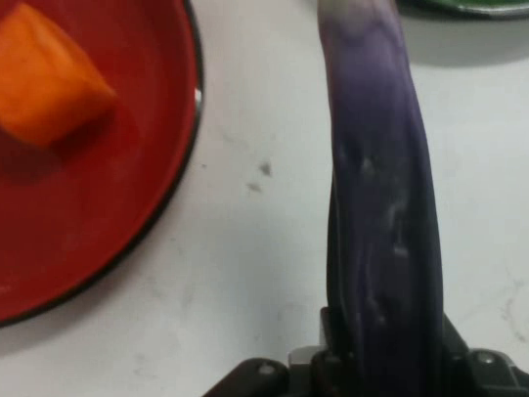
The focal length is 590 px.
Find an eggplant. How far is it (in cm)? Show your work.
Position in the image: (382, 245)
Edge pixels: (337, 218), (435, 211)
Apparent size = sqrt((435 - 337)**2 + (218 - 211)**2) = 98 px
Real size ~ 2.5 cm
Depth = focal length * real size / apparent size = 590 * 2.5 / 98 = 15.1 cm
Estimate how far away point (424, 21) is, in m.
0.323
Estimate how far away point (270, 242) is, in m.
0.309
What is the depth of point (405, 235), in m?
0.147
